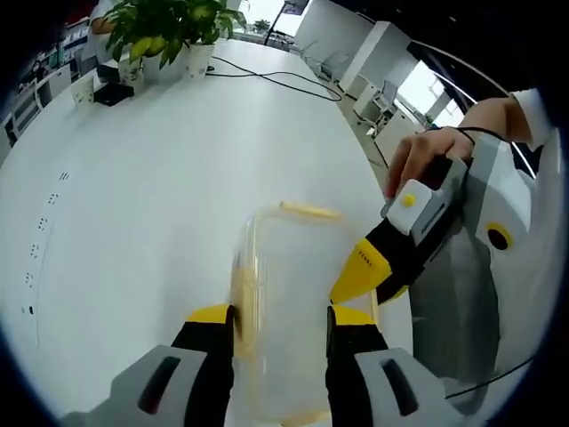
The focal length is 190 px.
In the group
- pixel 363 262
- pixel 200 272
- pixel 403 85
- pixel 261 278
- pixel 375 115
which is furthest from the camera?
pixel 403 85

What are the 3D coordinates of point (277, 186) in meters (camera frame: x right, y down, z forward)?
(-0.006, -0.048, 0.266)

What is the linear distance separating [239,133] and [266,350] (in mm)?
320

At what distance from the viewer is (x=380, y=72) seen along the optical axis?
9.710 feet

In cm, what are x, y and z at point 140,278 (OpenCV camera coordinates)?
(-14.3, 5.9, 14.3)

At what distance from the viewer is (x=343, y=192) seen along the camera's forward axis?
12.45 inches

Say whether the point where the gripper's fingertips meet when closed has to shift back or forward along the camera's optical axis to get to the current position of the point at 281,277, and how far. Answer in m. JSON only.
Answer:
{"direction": "forward", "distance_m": 0.077}

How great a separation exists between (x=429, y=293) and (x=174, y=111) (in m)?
0.599

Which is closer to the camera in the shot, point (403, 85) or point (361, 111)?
point (361, 111)

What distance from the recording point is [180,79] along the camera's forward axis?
1.133 feet

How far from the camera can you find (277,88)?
47.3cm

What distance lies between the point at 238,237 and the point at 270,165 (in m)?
0.131

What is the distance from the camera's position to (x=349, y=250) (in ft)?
0.843

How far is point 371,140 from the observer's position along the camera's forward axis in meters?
2.539

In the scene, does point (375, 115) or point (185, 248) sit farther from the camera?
point (375, 115)

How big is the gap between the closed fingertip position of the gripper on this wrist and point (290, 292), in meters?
0.079

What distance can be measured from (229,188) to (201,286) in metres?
0.127

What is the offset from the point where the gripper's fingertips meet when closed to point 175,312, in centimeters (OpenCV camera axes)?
(-9.9, 3.8, 1.9)

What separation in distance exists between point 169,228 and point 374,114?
3.676m

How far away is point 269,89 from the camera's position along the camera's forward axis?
451 mm

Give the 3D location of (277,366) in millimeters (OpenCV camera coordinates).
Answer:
(-4, 149, 149)

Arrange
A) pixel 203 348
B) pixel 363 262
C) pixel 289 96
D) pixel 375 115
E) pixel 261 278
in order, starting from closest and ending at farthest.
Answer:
pixel 203 348 < pixel 363 262 < pixel 261 278 < pixel 289 96 < pixel 375 115

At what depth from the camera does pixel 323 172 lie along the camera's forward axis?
32.3 centimetres

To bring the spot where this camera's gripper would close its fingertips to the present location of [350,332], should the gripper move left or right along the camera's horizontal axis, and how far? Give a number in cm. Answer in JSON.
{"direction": "right", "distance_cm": 3.7}

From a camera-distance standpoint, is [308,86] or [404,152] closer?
[404,152]

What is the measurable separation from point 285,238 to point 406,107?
5575 millimetres

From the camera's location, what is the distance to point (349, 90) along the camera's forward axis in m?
3.402
